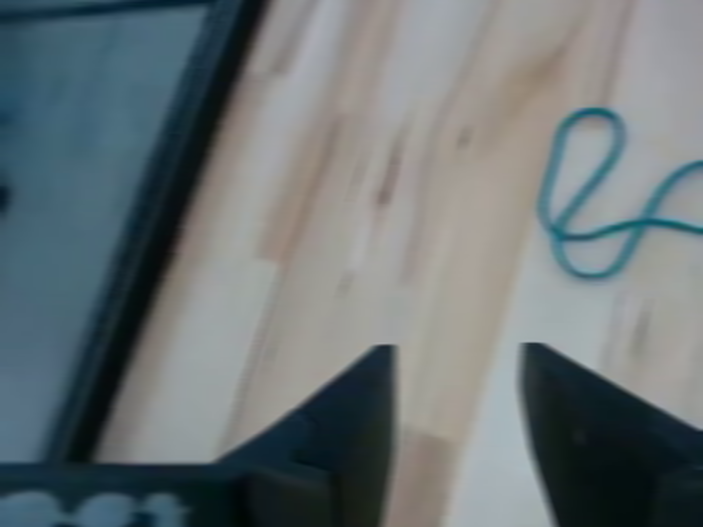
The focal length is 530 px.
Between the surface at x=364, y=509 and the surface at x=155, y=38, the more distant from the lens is the surface at x=155, y=38.
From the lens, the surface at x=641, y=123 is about 8.4 in away.
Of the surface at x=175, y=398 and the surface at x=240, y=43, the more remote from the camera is the surface at x=240, y=43.
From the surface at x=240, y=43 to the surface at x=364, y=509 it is 14.2 in.
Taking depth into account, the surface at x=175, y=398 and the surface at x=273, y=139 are 6.5 in apart.
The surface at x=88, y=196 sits 84.0 in from the camera.
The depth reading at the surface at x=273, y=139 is 13.2 in.
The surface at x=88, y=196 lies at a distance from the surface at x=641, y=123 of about 87.7 in.
